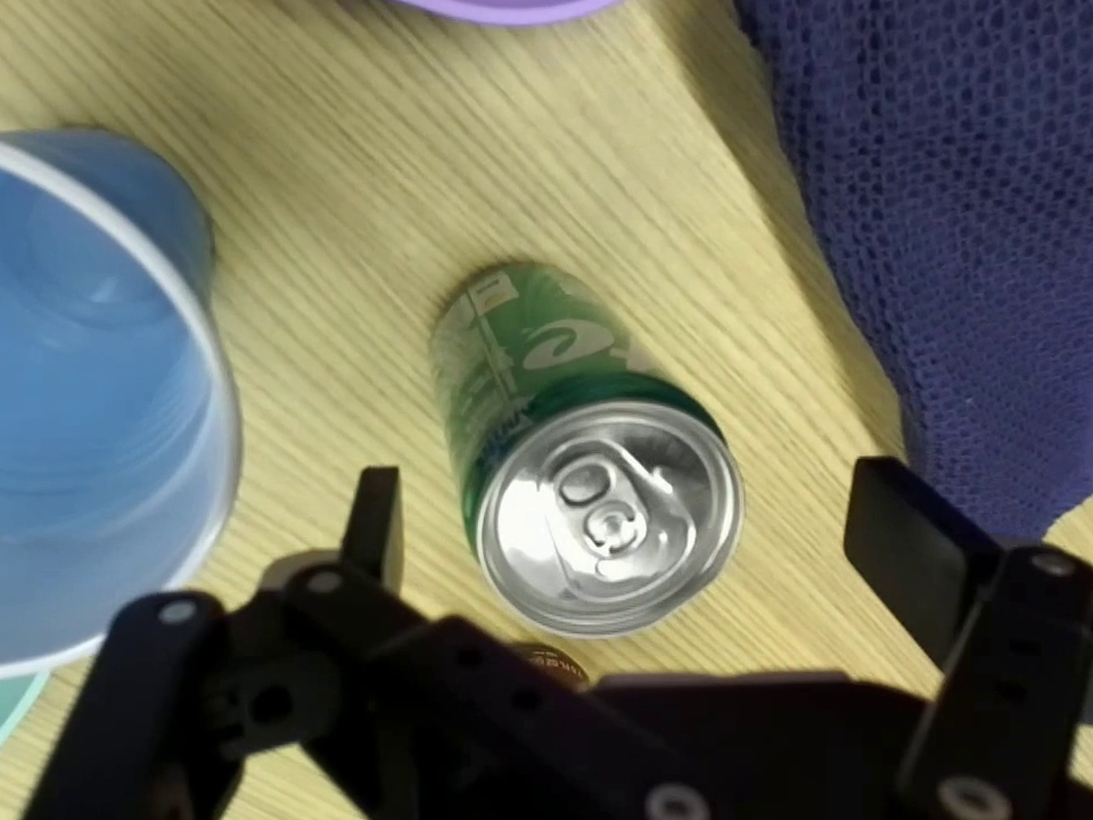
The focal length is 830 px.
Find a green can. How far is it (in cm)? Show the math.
Position in the image: (596, 470)
Endpoints: (471, 544), (657, 367)
Span in the image = √((657 - 471)² + (544 - 367)²) = 257 px
True span ≈ 5.0 cm
Distance from the camera = focal length · true span / span in the image = 830 · 5.0 / 257 = 16.1 cm
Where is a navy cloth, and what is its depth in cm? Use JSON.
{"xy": [986, 115], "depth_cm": 21.3}
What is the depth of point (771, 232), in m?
0.256
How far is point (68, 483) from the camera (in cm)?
16.1
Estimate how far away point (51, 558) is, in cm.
14.8
